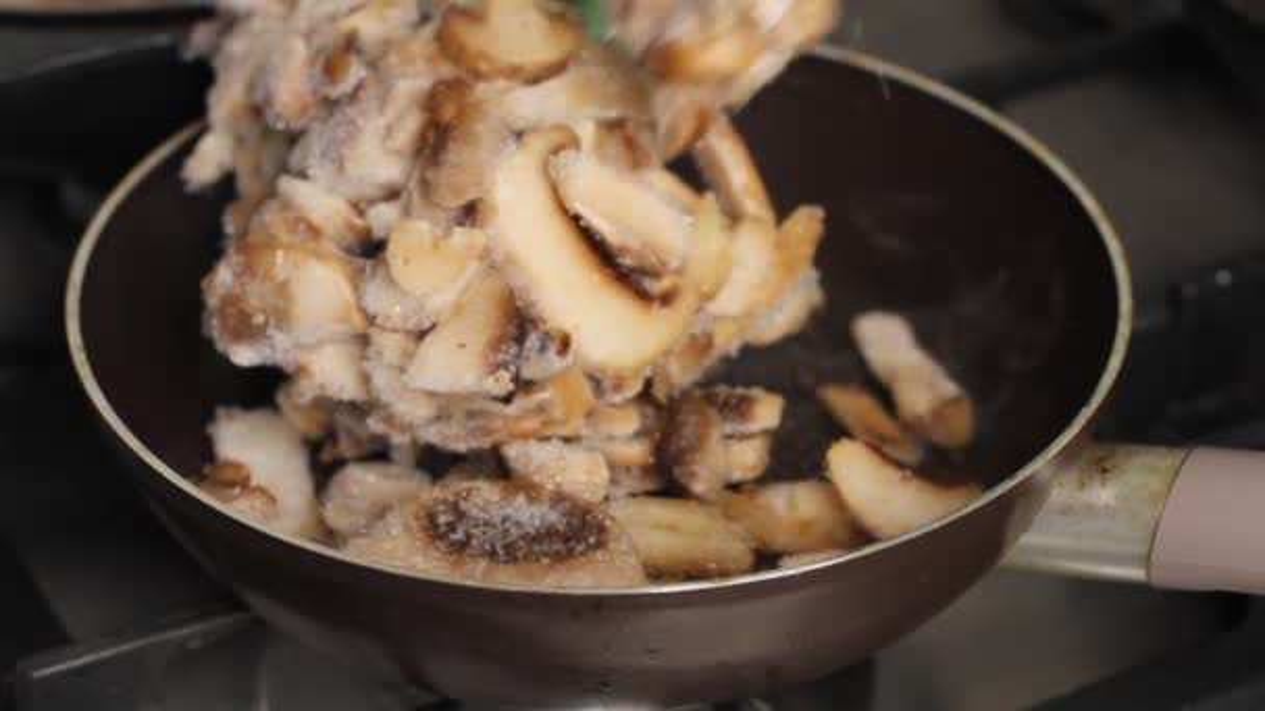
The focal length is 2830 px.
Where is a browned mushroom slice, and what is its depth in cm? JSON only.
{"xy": [504, 537], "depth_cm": 47.9}
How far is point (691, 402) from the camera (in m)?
0.53
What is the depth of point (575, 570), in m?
0.47
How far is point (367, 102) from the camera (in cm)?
50.8
